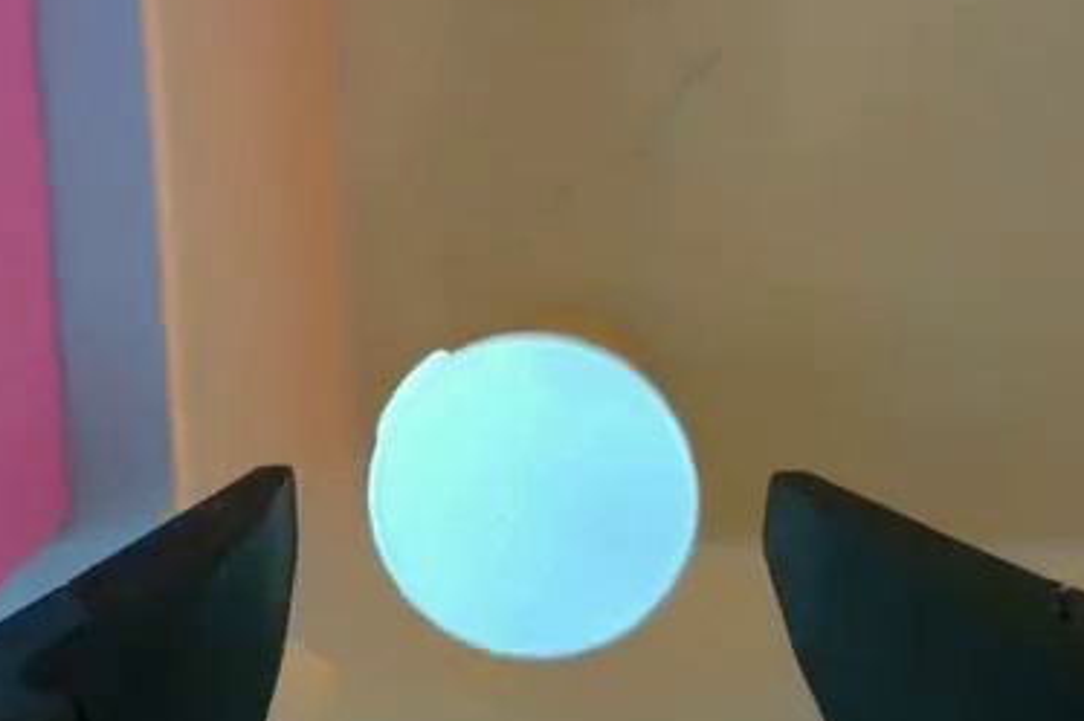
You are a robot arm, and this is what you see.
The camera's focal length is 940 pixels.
Width across the white cap at (531, 482), please. -> ~0.05 m
The white cap at (531, 482) is how far from the camera? -> ~0.13 m
